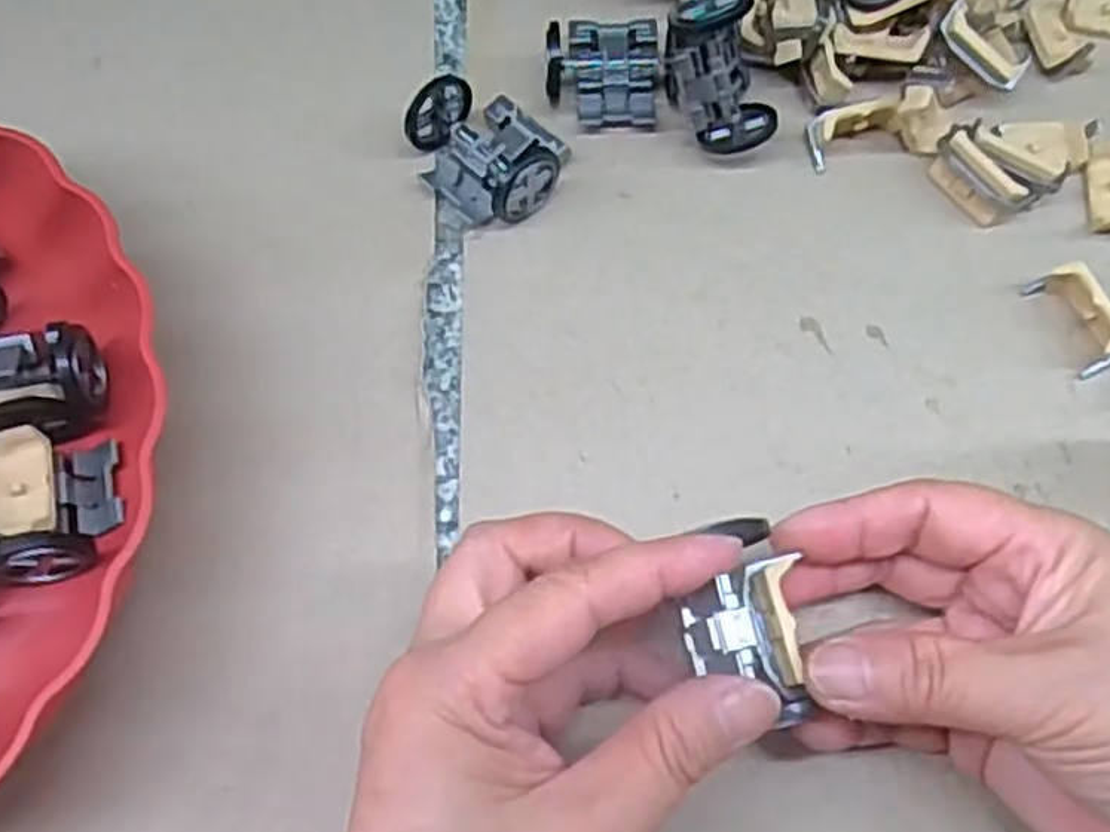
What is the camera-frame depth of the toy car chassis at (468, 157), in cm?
34.6
